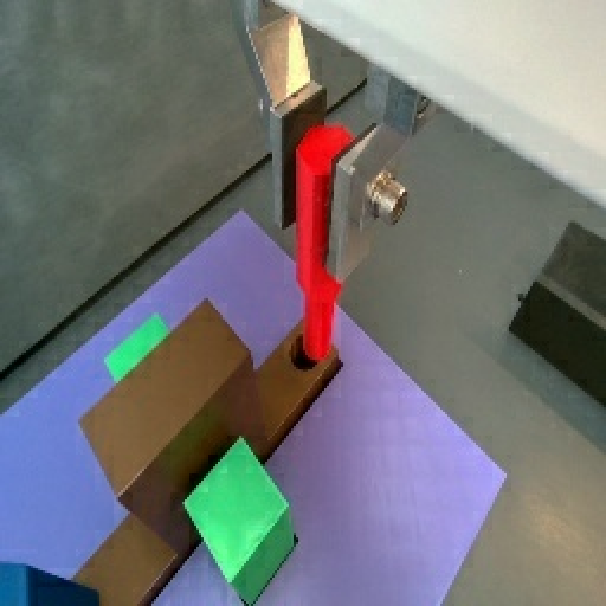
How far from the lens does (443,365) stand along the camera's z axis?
0.292 m

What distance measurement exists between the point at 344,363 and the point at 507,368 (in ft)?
0.481

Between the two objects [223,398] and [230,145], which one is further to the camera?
[230,145]

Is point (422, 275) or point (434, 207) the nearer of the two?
point (422, 275)

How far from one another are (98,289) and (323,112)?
26.9cm

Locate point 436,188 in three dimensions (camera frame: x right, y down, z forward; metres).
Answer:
(0.148, -0.093, 0.388)

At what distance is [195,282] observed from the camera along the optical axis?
0.268 meters

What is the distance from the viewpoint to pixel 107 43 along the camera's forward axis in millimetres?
328

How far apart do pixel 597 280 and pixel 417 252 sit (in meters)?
0.143

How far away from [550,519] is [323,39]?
423 millimetres

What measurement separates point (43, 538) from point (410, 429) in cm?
20.2

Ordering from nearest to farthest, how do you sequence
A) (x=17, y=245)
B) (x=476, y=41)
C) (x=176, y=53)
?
1. (x=476, y=41)
2. (x=17, y=245)
3. (x=176, y=53)

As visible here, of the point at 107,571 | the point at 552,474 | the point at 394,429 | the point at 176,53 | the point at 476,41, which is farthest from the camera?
the point at 176,53

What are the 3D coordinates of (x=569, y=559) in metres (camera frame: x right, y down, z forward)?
(0.169, 0.118, 0.227)

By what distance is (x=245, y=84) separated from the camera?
15.53 inches

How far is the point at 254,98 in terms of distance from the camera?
400mm

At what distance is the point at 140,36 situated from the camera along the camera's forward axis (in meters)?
0.342

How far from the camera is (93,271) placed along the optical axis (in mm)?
327

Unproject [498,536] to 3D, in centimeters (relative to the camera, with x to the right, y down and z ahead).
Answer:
(12.9, 11.0, 23.4)

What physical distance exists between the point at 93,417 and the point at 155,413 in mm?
23

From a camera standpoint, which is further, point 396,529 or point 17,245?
point 17,245

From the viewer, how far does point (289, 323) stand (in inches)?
9.83

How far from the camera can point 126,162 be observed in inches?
13.33
